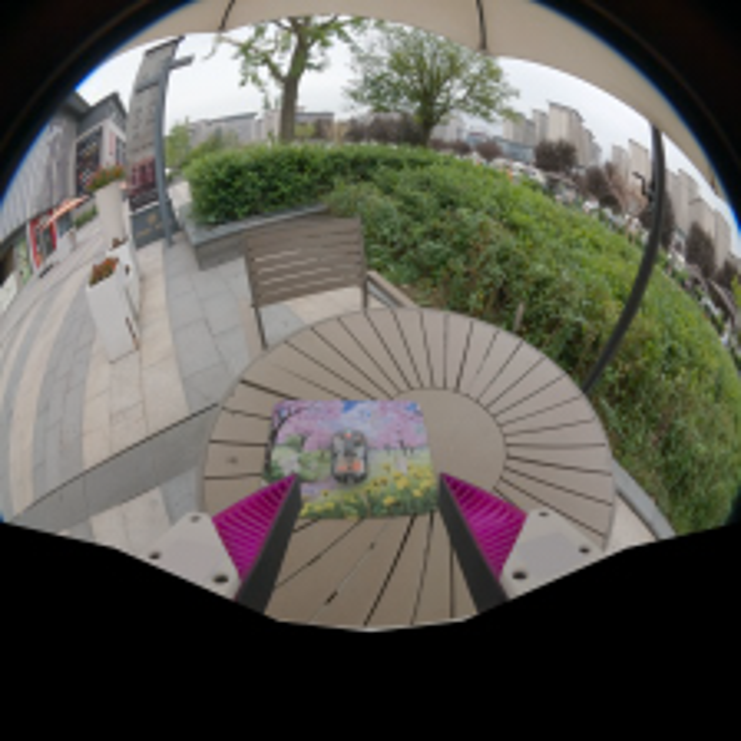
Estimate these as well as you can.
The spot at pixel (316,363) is 0 millimetres above the work surface.
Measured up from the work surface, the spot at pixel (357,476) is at 24 millimetres.
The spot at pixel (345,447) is 27 millimetres above the work surface.
